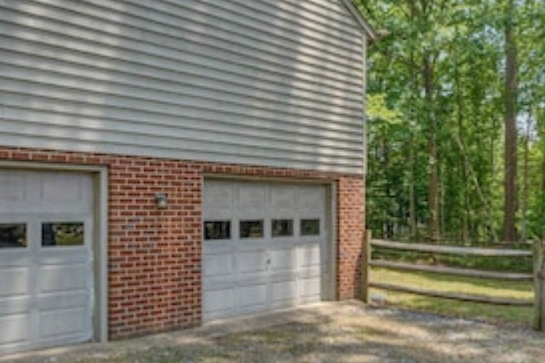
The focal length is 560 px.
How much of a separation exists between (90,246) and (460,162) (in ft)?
70.6

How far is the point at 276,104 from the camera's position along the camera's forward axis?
29.4 ft

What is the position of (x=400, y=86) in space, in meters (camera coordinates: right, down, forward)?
(5.05, -3.67, 21.62)

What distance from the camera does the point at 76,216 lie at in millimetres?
7122

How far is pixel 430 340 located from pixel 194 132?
4279 mm

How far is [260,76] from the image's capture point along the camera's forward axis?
28.7 feet

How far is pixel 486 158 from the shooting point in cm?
2619

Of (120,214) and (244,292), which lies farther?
(244,292)

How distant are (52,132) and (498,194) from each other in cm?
2571

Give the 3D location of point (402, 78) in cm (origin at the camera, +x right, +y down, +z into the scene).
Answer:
(520, -404, 2195)

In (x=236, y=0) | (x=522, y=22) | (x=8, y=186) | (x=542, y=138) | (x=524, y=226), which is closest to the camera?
(x=8, y=186)

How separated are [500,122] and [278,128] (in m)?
19.2

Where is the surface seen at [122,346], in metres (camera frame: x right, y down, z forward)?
(-1.77, 2.00, 7.04)

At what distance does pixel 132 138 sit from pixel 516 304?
5.91 metres

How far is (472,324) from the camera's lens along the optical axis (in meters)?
8.29

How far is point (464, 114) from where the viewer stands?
2306 centimetres

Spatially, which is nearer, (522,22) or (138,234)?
(138,234)

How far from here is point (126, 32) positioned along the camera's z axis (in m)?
7.33

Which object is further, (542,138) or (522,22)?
(542,138)

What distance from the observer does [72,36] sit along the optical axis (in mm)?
6891

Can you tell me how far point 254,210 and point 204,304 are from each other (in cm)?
164

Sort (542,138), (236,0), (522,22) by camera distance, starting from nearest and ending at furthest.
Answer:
(236,0) → (522,22) → (542,138)

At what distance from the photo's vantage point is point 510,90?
18580 mm
